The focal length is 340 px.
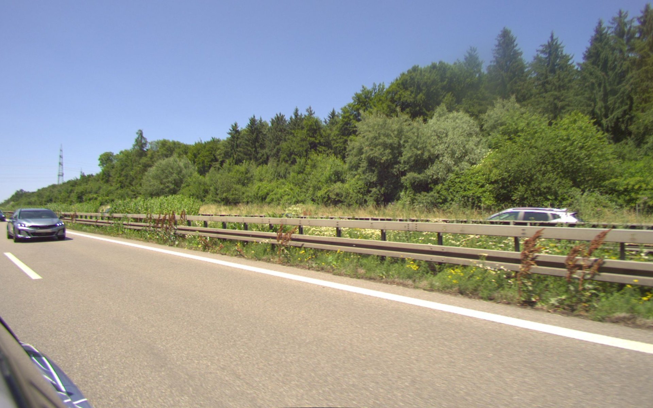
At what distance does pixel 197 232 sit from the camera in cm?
1257

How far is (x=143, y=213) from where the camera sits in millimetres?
17033

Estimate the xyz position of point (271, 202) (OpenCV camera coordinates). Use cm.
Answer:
(-804, -8, 5454)

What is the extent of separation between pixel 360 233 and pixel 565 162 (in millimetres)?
27902

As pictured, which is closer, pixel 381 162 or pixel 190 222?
pixel 190 222

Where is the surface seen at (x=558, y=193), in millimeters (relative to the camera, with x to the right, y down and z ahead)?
(19943, -746, 28568)

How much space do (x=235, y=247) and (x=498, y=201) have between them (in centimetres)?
2896

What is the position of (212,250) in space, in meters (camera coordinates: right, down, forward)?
(-3.74, 1.59, 11.61)

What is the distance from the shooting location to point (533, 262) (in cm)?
525

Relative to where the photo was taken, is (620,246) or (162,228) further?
(162,228)

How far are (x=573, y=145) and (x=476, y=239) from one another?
2947 cm

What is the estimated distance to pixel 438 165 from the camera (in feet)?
126

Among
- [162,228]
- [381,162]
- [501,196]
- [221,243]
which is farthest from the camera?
[381,162]

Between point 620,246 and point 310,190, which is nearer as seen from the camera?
point 620,246

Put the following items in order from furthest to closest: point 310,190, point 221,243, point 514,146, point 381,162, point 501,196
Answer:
point 310,190 → point 381,162 → point 501,196 → point 514,146 → point 221,243

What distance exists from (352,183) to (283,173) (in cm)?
2131

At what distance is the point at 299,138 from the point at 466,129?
41.7 m

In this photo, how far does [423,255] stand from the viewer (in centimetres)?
646

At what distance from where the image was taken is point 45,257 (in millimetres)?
10270

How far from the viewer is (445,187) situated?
34816mm

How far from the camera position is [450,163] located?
35.1 m

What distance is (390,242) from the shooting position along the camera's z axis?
8157mm

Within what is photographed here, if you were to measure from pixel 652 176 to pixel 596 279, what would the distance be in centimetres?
3142
